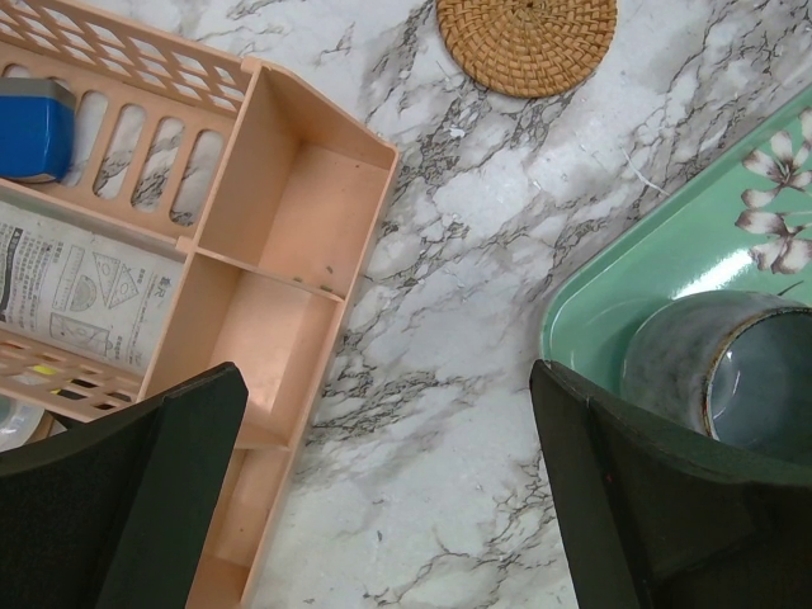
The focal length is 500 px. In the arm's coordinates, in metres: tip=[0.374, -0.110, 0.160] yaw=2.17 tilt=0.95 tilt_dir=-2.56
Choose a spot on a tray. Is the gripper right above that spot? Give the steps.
Tray: at (728, 231)
Spot straight below the gripper: (393, 361)
Error right in the image ≈ 0.200 m
Error up in the image ≈ 0.075 m
Image right, in the arm's axes = (cos(yaw), sin(yaw)) = (cos(2.17), sin(2.17)) = (-0.564, 0.826)
Image up, in the arm's axes = (-sin(yaw), cos(yaw)) = (-0.826, -0.564)
Move = error right × image right + error up × image up = 0.200 × (-0.564, 0.826) + 0.075 × (-0.826, -0.564) = (-0.175, 0.123) m
Goal = tip + move = (0.374, -0.110) + (-0.175, 0.123) = (0.199, 0.013) m
Distance to move = √((-0.175)² + 0.123²) = 0.214 m
Lined up (within 0.02 m)? 0.214 ≥ 0.02, so no
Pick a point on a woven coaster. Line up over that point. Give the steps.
Woven coaster: at (523, 47)
Spot straight below the gripper: (393, 361)
Error right in the image ≈ 0.079 m
Error up in the image ≈ 0.185 m
Image right, in the arm's axes = (cos(yaw), sin(yaw)) = (cos(2.17), sin(2.17)) = (-0.564, 0.826)
Image up, in the arm's axes = (-sin(yaw), cos(yaw)) = (-0.826, -0.564)
Move = error right × image right + error up × image up = 0.079 × (-0.564, 0.826) + 0.185 × (-0.826, -0.564) = (-0.197, -0.039) m
Goal = tip + move = (0.374, -0.110) + (-0.197, -0.039) = (0.177, -0.149) m
Distance to move = √((-0.197)² + (-0.039)²) = 0.201 m
Lined up before the move (within 0.02 m)? 0.201 ≥ 0.02, so no
